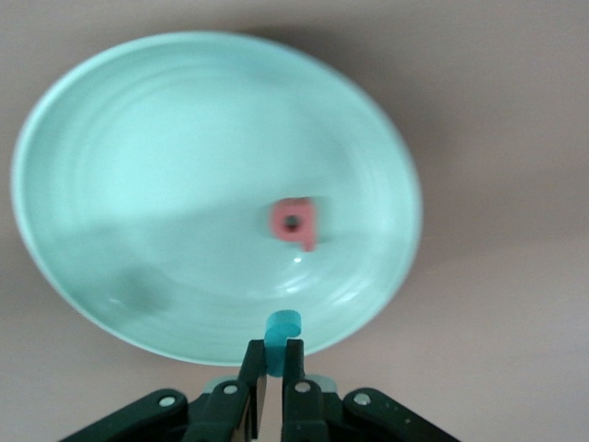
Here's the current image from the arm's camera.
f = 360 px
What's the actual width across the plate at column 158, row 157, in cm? 18.9
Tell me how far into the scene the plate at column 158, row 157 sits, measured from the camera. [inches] 6.8
